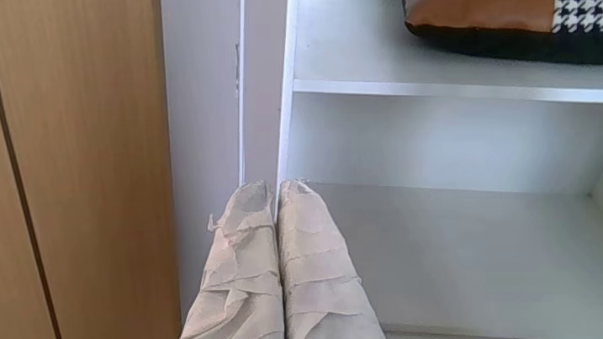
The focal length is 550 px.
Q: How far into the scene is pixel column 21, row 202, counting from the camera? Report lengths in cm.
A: 58.2 centimeters
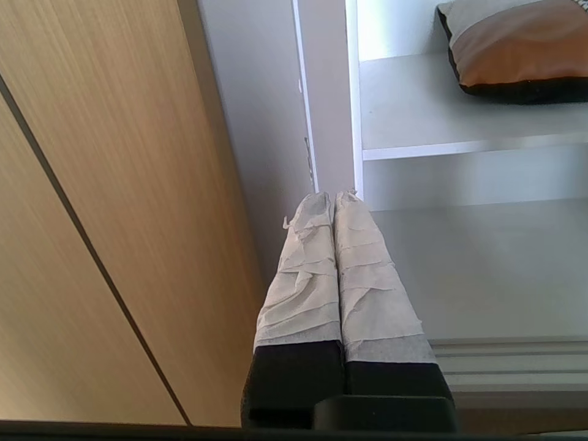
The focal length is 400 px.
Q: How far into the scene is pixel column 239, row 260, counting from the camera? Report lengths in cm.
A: 42.7 centimeters
